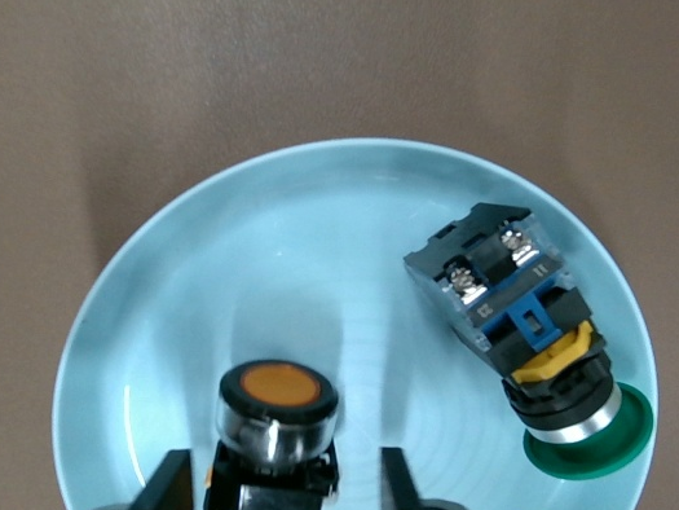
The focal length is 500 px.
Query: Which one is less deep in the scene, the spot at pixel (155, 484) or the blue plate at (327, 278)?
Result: the spot at pixel (155, 484)
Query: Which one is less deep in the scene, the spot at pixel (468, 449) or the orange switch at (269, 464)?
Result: the orange switch at (269, 464)
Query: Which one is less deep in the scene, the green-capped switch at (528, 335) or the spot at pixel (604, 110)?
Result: the green-capped switch at (528, 335)
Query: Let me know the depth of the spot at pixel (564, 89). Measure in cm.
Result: 15.7 cm
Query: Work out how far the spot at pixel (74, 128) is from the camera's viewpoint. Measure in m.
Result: 0.147 m
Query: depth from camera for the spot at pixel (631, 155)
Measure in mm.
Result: 162 mm
